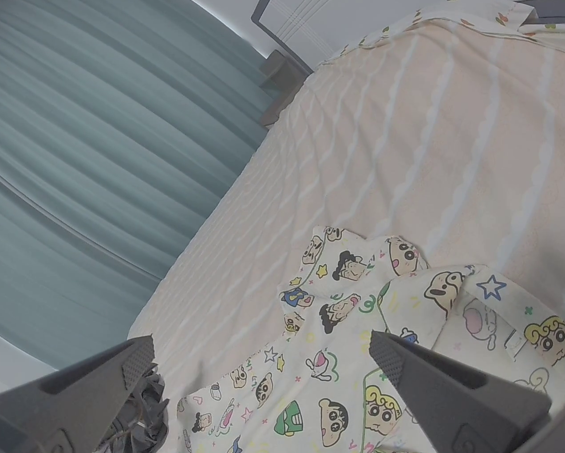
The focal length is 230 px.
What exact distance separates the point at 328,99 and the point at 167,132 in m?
1.16

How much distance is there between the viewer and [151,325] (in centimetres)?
95.8

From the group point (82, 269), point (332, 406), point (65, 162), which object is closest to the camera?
point (332, 406)

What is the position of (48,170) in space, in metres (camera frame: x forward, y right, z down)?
(1.016, -1.517, -0.369)

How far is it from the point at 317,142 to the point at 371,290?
39.7 centimetres

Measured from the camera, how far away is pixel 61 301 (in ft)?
4.17

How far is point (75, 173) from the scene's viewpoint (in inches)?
43.53

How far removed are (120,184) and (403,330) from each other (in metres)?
1.61

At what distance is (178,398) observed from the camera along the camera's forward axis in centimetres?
44.6

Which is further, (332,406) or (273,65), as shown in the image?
(273,65)

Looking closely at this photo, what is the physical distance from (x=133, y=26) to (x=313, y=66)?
1138 mm

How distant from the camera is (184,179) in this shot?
4.592 feet

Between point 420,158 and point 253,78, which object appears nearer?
point 420,158

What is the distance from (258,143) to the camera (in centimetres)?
150.9

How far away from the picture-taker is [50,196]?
106.7cm

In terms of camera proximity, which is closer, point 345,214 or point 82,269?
point 345,214

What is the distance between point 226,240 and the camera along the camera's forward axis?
31.10 inches

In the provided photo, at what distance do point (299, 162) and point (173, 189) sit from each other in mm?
1109

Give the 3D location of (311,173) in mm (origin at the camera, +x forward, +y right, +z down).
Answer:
(529, 68, -122)

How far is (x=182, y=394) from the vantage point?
448 millimetres

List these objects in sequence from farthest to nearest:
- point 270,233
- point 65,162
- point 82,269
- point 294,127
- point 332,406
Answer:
point 82,269, point 65,162, point 294,127, point 270,233, point 332,406

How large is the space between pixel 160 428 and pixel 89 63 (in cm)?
180.7

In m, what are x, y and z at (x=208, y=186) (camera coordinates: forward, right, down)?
(1.473, -0.493, -0.268)
